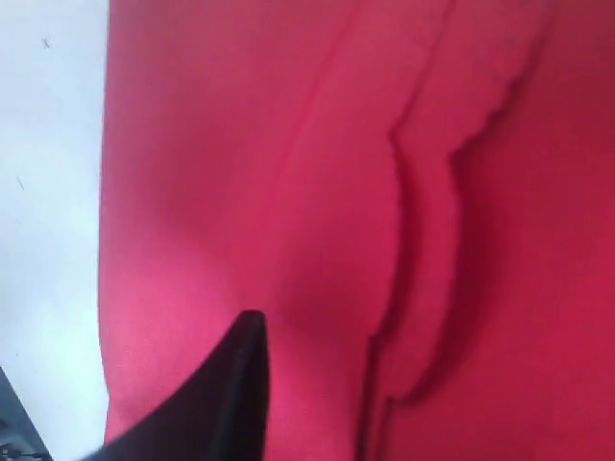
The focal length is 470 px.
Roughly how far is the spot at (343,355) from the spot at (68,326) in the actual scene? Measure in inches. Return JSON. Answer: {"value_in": 8.1}
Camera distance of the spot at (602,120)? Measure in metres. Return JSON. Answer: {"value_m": 0.079}
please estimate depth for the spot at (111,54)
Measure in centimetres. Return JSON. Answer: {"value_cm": 18.8}
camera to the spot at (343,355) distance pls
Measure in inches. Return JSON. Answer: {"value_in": 5.2}
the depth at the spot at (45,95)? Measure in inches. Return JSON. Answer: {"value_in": 9.8}
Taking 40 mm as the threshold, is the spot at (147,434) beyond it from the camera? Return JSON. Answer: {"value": true}
